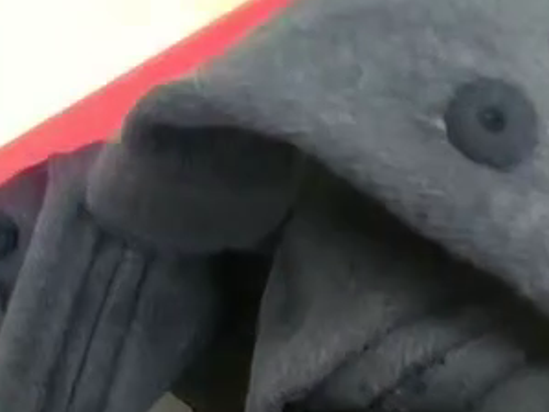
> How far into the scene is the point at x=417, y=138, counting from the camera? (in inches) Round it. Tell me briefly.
3 inches or so.
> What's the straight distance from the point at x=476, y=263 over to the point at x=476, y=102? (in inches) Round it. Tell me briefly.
My estimate is 1 inch.
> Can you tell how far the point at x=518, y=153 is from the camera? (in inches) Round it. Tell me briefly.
Its depth is about 3 inches.
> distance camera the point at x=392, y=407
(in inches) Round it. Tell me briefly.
That's 3 inches.
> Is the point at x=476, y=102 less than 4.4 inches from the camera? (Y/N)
Y
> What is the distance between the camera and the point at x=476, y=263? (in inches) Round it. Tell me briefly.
Estimated at 3 inches.
